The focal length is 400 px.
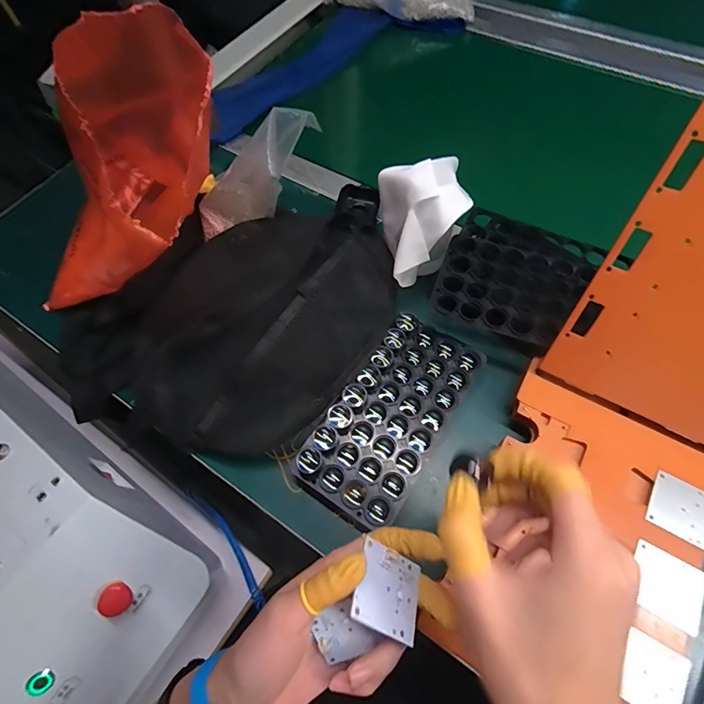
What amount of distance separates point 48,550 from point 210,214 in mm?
382

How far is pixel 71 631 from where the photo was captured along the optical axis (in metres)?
0.385

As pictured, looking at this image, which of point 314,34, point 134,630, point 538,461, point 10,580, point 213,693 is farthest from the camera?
point 314,34

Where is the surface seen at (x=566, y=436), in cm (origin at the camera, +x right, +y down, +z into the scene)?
(18.6, 7.3, 34.6)

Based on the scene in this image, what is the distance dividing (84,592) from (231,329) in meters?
0.294

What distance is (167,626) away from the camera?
0.431 meters

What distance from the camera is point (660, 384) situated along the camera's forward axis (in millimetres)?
324

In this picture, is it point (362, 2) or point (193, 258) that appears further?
point (362, 2)

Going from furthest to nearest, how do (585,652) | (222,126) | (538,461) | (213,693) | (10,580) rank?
1. (222,126)
2. (10,580)
3. (213,693)
4. (538,461)
5. (585,652)

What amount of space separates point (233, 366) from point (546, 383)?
11.75 inches

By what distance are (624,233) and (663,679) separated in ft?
1.021

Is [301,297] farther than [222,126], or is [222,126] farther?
[222,126]

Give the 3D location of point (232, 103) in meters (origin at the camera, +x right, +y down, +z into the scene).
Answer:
(-0.181, -0.376, 0.606)

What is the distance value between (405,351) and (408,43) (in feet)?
2.076

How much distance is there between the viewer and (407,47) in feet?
2.343

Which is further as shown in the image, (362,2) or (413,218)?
(362,2)

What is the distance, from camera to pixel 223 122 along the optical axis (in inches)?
23.55

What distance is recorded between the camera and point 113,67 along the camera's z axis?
0.346m

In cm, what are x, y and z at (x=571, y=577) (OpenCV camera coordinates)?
(9.3, 9.5, 16.9)

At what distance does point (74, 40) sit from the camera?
30.0cm

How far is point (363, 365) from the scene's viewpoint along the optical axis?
0.376 metres

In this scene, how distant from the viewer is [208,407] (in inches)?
15.39

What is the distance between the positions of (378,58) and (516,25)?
23.4 cm
